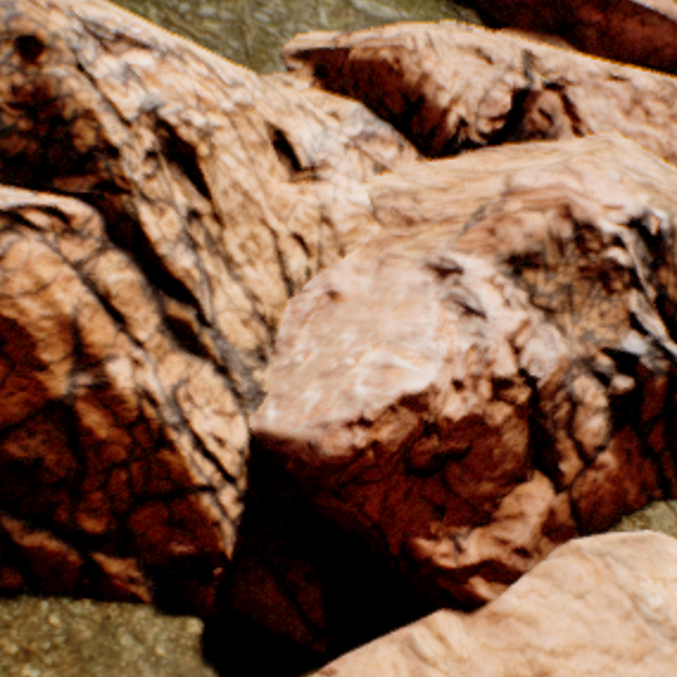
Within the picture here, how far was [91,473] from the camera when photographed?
613 inches

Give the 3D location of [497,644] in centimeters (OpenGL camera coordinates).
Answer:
(347, -667, -1562)

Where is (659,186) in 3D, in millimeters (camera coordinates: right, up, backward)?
(9105, 4218, -21291)

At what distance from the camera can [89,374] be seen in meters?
15.6

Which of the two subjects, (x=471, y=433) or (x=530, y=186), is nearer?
(x=471, y=433)

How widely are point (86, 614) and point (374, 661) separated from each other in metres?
6.01

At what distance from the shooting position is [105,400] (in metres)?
15.7

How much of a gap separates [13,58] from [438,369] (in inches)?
422

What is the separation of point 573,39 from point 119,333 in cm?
2705

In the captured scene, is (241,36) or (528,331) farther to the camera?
(241,36)

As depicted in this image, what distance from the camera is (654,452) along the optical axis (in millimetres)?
18905

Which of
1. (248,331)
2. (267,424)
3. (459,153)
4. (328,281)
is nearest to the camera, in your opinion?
(267,424)

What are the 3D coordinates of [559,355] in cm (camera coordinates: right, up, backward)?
(526, -44, -1762)

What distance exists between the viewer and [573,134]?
28.3 m

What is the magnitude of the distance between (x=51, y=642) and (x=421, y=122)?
750 inches

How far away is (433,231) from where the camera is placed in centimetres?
2154

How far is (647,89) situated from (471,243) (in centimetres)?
1450

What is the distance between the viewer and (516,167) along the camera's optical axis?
76.5 feet

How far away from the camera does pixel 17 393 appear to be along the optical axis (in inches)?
596

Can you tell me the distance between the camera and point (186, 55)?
19.7 metres

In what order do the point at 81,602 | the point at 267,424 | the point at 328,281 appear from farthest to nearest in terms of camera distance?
the point at 328,281 → the point at 267,424 → the point at 81,602

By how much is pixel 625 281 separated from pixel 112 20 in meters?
13.4

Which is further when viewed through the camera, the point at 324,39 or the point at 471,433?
the point at 324,39
